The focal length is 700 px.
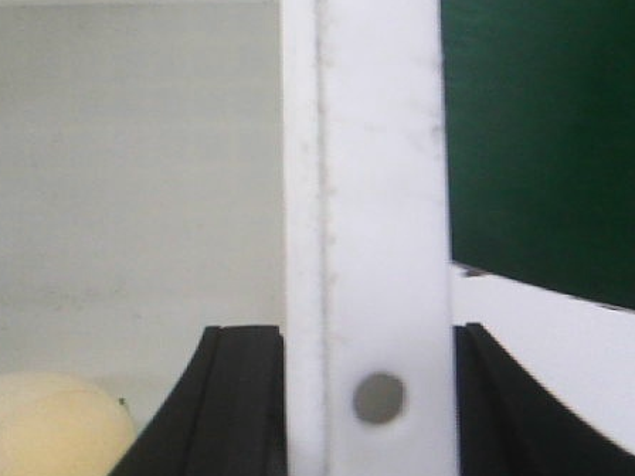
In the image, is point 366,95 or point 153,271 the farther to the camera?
point 153,271

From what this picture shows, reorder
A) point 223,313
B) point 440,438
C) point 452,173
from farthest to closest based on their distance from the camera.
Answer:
point 452,173 → point 223,313 → point 440,438

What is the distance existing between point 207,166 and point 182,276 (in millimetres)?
50

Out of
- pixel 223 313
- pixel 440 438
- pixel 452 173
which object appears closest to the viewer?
pixel 440 438

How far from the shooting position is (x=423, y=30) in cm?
8.6

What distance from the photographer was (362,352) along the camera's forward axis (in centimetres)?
8.0

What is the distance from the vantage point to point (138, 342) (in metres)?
0.306

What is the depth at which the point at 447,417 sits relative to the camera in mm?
79

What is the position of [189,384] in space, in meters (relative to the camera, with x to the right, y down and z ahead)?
(-0.017, 0.019, 0.096)

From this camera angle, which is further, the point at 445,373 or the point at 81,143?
the point at 81,143

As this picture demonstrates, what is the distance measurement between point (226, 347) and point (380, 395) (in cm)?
3.1

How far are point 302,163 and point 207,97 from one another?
0.244 metres

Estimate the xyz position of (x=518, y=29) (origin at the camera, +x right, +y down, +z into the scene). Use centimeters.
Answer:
(11.5, -12.0, 39.3)

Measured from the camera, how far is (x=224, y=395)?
92 mm

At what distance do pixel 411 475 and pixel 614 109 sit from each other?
1.167 ft

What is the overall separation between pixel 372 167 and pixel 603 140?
0.336 m

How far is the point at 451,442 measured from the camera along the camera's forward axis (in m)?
0.078

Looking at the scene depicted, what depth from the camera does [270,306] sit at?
0.304 meters

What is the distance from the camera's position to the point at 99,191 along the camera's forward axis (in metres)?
0.316

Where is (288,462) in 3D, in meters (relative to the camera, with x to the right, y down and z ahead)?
(-0.004, 0.028, 0.090)

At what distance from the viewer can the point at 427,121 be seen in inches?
3.31

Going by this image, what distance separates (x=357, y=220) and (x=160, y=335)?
0.784 feet

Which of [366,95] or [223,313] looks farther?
[223,313]
